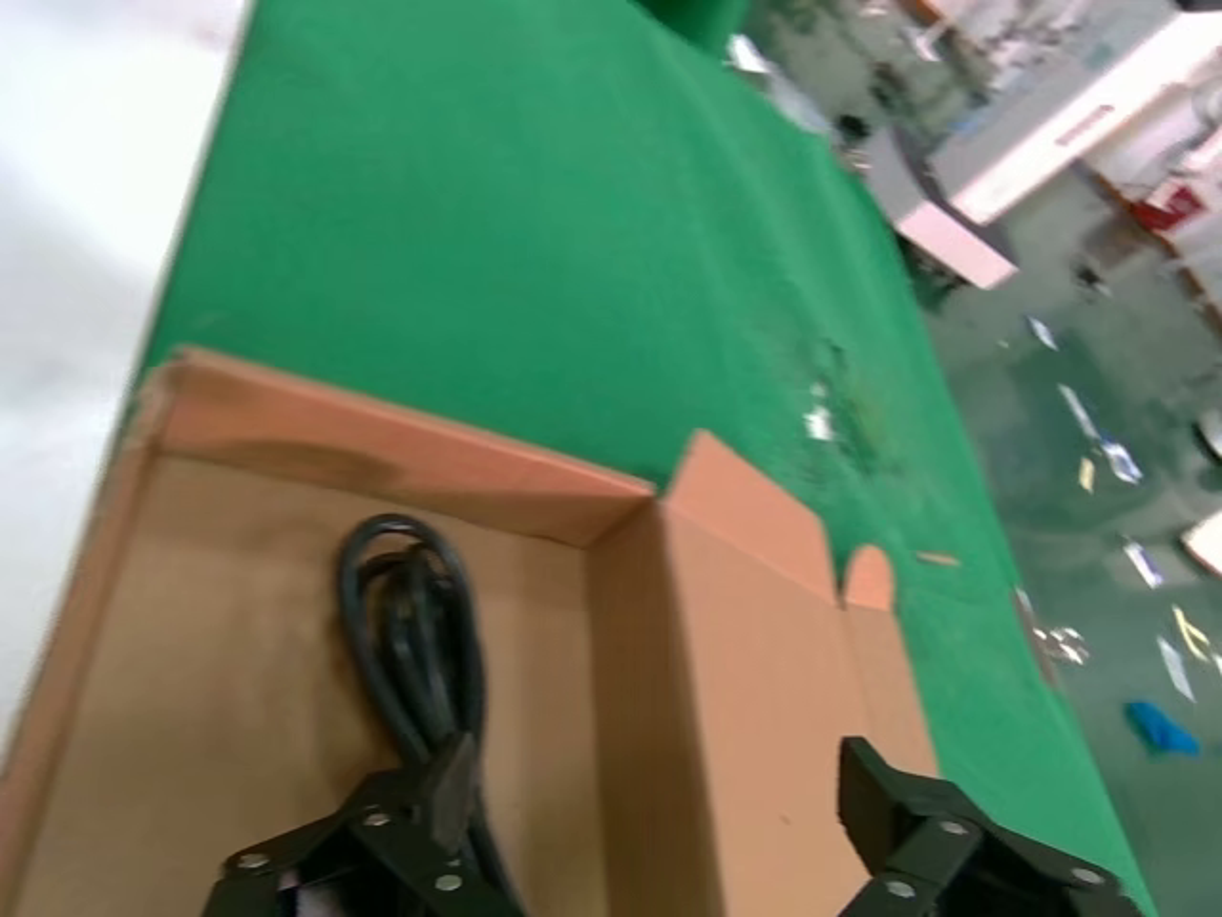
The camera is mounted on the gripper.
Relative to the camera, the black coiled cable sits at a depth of 242 mm.
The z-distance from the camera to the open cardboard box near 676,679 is 271 mm.
